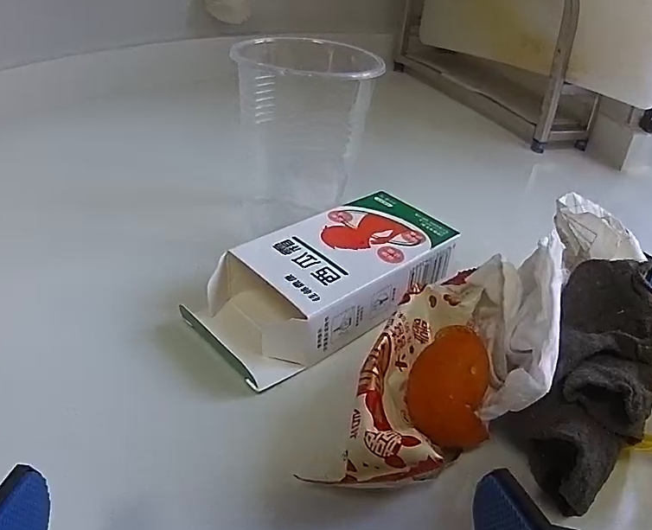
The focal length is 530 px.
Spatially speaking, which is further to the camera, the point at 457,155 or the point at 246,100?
the point at 457,155

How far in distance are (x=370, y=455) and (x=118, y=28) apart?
43.3 centimetres

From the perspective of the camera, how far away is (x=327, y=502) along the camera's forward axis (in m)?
0.157

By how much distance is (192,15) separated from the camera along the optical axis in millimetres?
448

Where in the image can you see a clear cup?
(306, 125)

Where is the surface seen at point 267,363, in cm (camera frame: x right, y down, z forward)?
(-2.2, 3.8, 19.9)

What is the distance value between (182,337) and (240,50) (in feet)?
0.448

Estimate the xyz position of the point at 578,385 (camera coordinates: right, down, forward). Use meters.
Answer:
(0.083, 0.036, 0.155)

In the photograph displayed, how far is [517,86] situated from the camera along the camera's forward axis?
1.553ft

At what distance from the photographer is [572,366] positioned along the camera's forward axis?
6.36 inches

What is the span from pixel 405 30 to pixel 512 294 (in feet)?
1.510

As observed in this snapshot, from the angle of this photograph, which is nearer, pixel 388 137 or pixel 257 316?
pixel 257 316

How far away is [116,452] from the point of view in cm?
16.0

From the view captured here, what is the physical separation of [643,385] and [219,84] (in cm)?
42.3

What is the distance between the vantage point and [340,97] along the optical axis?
0.733 ft

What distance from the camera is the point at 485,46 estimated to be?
1.516 feet

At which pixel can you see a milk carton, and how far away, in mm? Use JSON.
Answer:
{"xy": [332, 281], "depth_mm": 206}

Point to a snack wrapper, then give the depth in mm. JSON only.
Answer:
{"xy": [393, 402], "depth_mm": 164}

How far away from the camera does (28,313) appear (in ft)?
0.675
